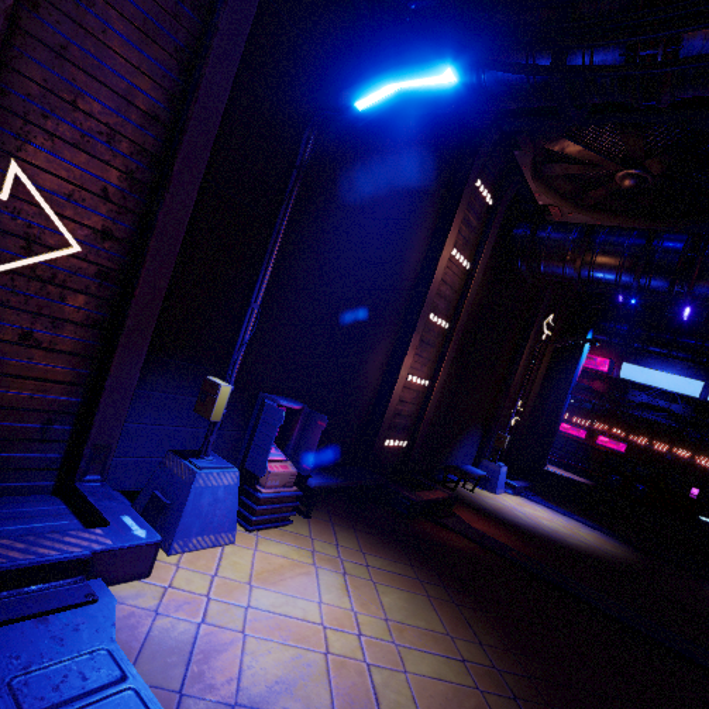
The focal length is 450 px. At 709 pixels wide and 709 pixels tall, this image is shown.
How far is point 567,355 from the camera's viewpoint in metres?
26.8

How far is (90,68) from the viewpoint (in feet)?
15.2

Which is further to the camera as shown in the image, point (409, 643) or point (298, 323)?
point (298, 323)

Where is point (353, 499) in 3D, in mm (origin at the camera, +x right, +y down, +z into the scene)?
(-50, 3167, 9637)

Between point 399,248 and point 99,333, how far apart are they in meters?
6.53

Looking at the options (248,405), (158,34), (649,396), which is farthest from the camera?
(649,396)

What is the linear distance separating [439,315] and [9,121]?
31.0 feet

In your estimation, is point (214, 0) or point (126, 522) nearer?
point (126, 522)

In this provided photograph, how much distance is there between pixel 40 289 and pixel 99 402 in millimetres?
1414

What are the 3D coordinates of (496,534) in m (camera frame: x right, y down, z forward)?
(3.47, 4.45, 10.98)

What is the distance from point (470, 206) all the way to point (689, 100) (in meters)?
4.81

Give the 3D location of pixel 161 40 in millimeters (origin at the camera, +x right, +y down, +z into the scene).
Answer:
(-2145, -3457, 5090)

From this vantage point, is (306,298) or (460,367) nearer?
(306,298)

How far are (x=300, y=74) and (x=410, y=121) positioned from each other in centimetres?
266

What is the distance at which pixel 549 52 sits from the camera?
6.10 metres

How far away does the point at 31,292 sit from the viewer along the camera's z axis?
4.66 meters

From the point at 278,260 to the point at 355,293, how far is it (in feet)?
7.34

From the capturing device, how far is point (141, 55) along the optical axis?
4970 mm

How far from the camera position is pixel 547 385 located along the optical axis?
25.2 meters

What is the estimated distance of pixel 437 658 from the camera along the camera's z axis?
16.7 feet

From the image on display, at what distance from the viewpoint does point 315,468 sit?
27.7ft

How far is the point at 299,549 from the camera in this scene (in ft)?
21.6

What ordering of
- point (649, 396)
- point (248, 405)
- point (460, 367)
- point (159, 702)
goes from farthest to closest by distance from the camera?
point (649, 396), point (460, 367), point (248, 405), point (159, 702)
